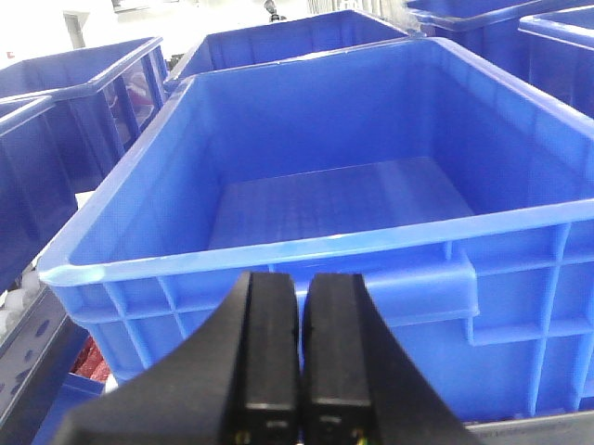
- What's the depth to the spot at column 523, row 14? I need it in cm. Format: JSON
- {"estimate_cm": 64.5}
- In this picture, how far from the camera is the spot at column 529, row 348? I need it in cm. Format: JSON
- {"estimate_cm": 25.0}
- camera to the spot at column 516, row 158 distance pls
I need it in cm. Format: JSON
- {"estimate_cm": 36.4}
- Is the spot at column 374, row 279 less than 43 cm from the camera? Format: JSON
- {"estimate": true}
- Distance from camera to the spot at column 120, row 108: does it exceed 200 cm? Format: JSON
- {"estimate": false}
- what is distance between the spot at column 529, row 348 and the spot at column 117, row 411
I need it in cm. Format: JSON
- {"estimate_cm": 24.8}
